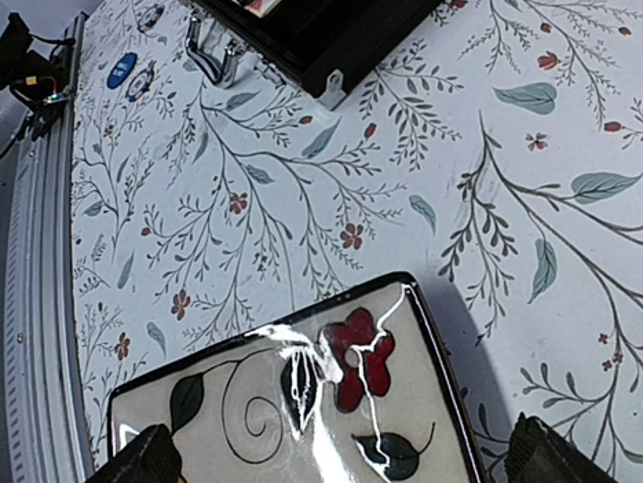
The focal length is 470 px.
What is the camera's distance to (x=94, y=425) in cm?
29.4

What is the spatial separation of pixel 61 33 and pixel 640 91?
903 millimetres

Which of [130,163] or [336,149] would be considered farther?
[130,163]

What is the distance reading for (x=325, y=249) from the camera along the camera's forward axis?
0.243 meters

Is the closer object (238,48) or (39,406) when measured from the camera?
(238,48)

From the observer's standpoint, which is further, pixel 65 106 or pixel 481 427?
pixel 65 106

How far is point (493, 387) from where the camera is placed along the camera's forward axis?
0.576 feet

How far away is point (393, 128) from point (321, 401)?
0.145 meters

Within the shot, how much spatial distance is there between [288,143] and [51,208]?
1.028ft

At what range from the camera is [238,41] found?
0.315m

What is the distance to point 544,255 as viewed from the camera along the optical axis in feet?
0.598

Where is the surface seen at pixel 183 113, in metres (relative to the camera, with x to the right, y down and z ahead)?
(-0.114, -0.104, 0.365)

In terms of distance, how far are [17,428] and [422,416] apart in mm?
379

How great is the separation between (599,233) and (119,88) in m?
0.472

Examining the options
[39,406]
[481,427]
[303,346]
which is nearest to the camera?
[481,427]

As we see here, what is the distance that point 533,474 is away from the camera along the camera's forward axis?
8.0 centimetres

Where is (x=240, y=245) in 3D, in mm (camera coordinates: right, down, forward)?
(-48, 3, 277)

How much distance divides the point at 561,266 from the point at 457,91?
4.32 inches

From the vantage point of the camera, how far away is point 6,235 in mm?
498

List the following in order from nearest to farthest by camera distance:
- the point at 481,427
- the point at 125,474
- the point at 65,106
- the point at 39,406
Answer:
the point at 125,474
the point at 481,427
the point at 39,406
the point at 65,106

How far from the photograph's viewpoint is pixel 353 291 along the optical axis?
0.670 ft

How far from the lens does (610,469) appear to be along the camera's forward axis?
139 millimetres

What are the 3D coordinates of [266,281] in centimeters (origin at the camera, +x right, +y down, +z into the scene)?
(-3.0, 2.2, 25.6)
